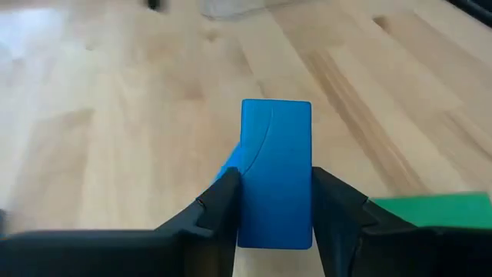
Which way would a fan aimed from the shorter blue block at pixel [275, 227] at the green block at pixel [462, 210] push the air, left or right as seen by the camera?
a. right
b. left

a. right

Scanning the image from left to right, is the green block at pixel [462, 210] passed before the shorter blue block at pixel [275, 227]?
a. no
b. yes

a. no

